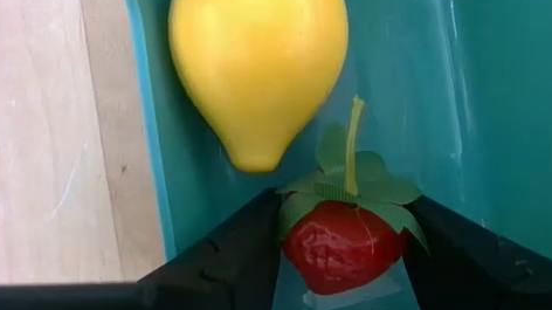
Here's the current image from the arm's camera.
If the yellow lemon-shaped toy slid steadily leftward across the picture while the small red strawberry seen at (345, 222) stayed put, would their side-to-side gap shrink at first? no
Is the small red strawberry seen at (345, 222)'s center x pixel coordinate greater than the yellow lemon-shaped toy's? yes
Once the picture is rotated 180 degrees, which would have the larger top-origin y pixel value, the small red strawberry seen at (345, 222) or the yellow lemon-shaped toy? the yellow lemon-shaped toy
